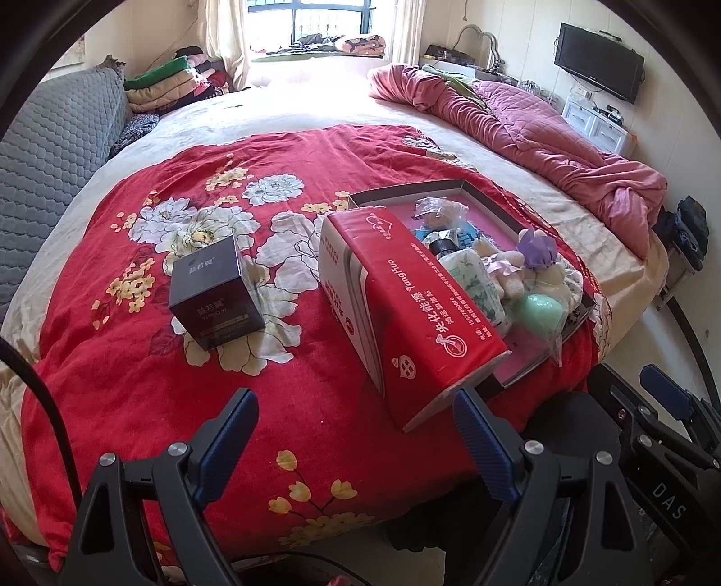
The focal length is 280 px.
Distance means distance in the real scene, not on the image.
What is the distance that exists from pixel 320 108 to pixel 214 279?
90.3 centimetres

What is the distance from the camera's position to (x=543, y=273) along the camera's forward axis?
24.9 centimetres

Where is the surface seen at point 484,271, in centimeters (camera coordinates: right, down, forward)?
(11.0, -3.9, 22.1)

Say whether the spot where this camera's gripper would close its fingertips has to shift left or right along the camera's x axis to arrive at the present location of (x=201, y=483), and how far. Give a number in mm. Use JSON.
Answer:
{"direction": "left", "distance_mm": 45}

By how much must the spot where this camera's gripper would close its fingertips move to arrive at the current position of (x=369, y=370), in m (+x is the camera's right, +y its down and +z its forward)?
(0.010, 0.013, 0.104)

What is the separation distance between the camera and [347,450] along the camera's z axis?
0.202 metres

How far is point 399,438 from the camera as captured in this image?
21.2 cm

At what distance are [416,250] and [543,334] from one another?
146 mm

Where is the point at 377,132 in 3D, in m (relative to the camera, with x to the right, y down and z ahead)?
(0.052, -0.477, 0.606)

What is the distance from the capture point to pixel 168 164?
46.9cm

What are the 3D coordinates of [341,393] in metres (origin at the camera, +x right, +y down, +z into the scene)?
(-0.014, 0.067, 0.230)

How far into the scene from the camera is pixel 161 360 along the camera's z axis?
23.3 cm

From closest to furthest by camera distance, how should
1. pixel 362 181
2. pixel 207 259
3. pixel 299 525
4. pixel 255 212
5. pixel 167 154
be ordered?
pixel 299 525 → pixel 207 259 → pixel 255 212 → pixel 362 181 → pixel 167 154

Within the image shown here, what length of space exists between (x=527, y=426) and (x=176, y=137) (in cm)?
117.4

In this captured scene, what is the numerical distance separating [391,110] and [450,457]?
1078 mm

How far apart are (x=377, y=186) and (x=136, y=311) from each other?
0.410 metres

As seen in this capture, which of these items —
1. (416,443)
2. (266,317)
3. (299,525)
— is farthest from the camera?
(266,317)

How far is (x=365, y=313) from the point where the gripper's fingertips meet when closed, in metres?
0.083

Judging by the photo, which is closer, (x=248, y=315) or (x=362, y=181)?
(x=248, y=315)

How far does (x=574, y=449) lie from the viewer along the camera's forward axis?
175 mm

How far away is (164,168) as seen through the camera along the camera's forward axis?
46.3 cm

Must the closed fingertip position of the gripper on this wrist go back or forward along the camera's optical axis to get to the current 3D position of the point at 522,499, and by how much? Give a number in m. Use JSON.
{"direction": "back", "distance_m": 0.079}

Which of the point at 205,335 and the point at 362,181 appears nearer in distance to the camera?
the point at 205,335

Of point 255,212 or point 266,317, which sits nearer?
point 266,317

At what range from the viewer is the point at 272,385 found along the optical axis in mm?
232

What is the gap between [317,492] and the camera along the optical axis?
0.181 metres

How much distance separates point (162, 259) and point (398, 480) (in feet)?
1.292
